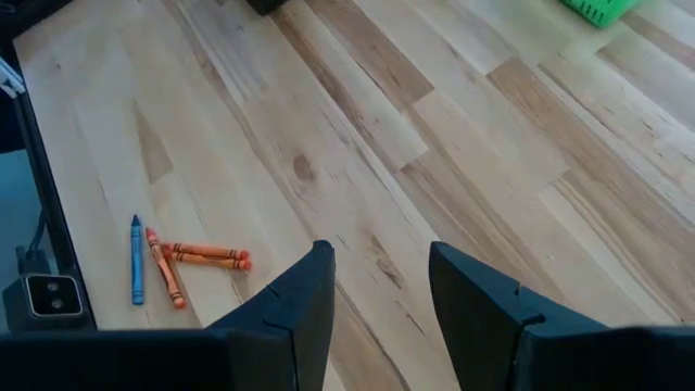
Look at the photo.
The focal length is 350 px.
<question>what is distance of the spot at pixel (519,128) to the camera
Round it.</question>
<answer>32 centimetres.</answer>
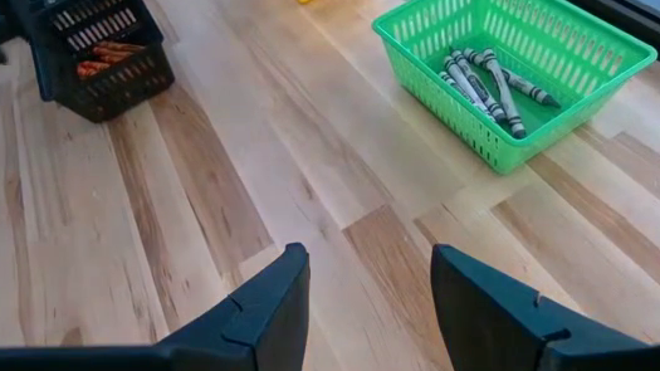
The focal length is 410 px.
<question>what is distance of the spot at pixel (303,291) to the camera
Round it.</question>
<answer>9 centimetres.</answer>
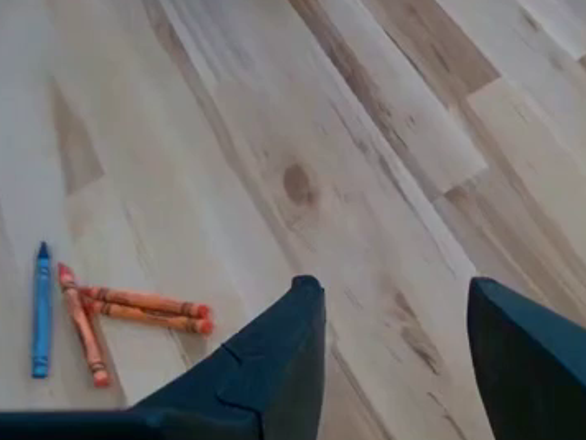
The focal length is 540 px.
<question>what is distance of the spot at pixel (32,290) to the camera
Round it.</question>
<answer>39 centimetres.</answer>
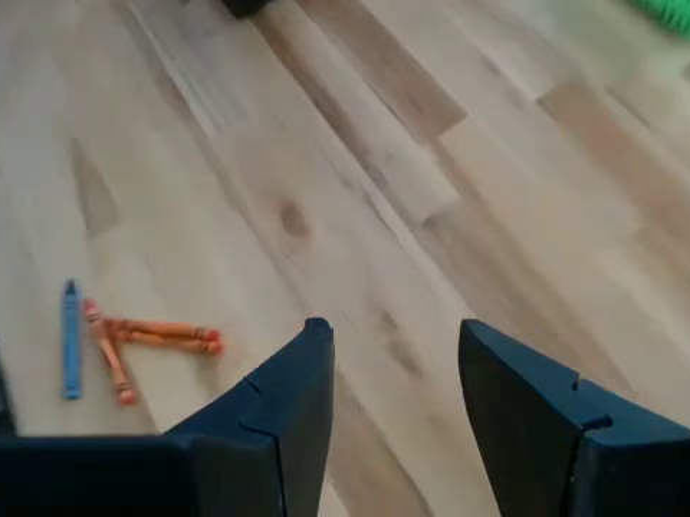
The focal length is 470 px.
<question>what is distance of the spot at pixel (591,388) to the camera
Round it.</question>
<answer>7 centimetres.</answer>
